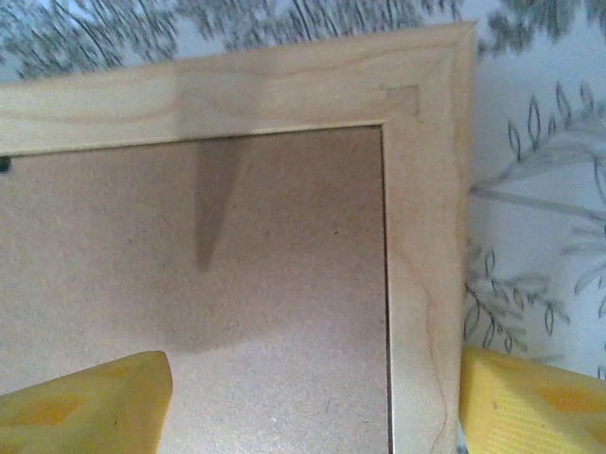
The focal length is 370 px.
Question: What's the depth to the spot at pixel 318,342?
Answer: 9.3 cm

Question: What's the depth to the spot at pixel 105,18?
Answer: 8.5 cm

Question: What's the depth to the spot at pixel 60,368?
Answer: 11.2 cm

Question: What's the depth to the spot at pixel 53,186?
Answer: 9.5 cm

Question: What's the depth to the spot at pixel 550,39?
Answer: 7.0 cm

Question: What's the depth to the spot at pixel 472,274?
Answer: 8.8 cm

